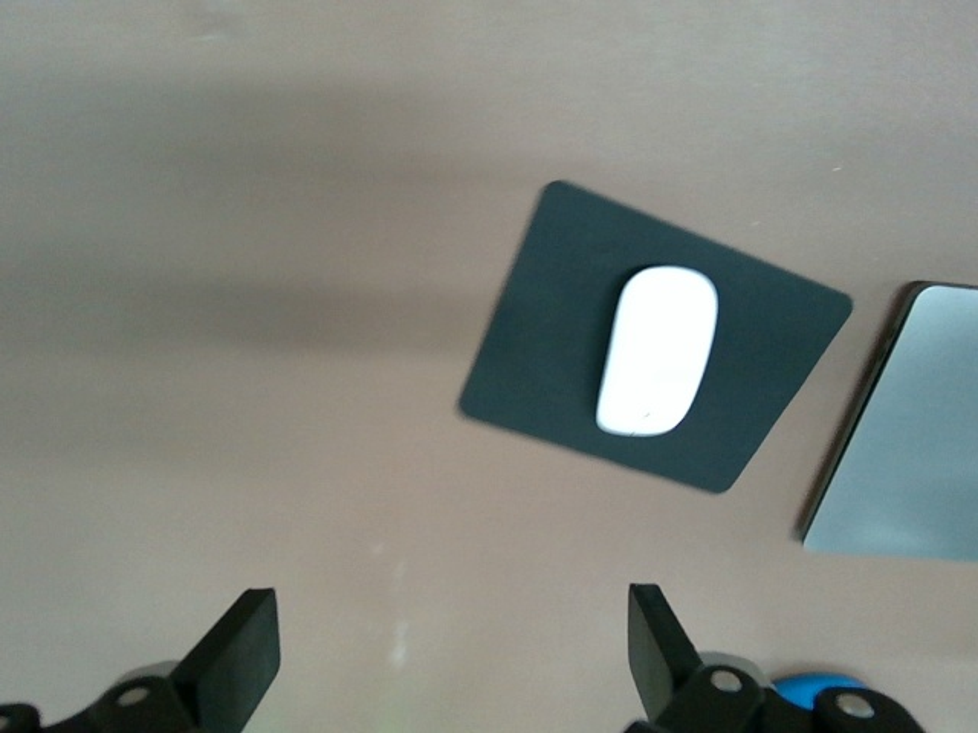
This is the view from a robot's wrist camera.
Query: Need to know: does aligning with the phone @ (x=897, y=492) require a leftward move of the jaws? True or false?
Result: false
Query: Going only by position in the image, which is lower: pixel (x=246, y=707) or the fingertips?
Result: pixel (x=246, y=707)
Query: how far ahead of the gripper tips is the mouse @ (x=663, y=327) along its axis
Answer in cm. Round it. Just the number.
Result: 18
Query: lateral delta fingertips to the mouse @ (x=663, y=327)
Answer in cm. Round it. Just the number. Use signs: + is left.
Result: -11
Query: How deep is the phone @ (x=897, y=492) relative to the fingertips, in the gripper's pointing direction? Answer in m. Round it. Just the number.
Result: 0.25
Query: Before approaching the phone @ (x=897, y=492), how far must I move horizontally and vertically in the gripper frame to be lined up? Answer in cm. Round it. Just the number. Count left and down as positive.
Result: (-30, 4)
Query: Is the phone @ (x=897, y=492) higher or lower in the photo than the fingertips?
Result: higher
